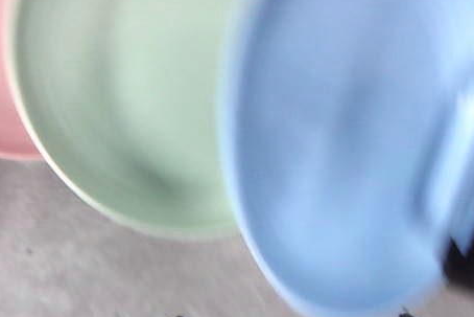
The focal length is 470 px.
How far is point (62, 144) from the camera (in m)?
0.262
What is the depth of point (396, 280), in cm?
25.9
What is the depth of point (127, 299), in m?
0.374
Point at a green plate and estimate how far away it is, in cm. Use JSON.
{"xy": [116, 47], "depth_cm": 28.4}
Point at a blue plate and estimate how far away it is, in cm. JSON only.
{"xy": [369, 78], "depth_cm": 25.2}
